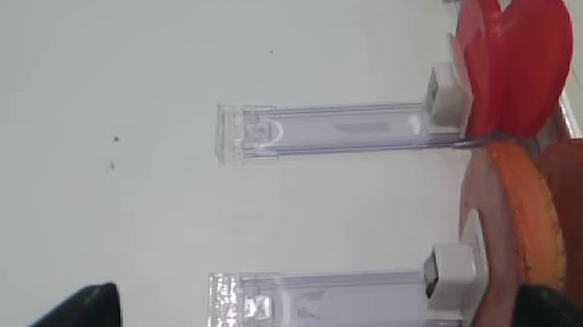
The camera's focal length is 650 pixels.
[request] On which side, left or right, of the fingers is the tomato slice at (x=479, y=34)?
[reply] Right.
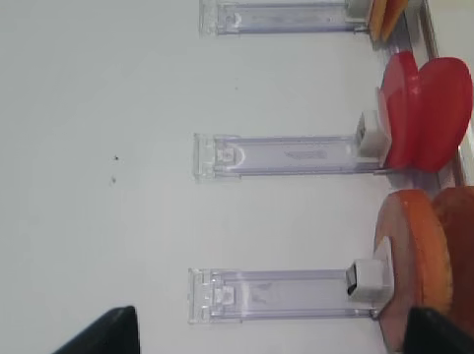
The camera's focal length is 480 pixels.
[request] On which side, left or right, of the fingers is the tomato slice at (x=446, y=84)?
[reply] Right.
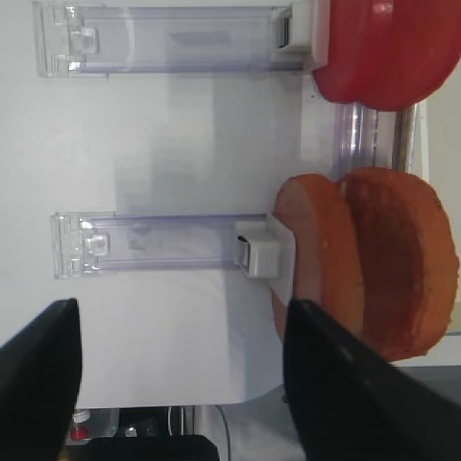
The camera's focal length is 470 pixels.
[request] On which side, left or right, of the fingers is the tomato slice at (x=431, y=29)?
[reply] Right.
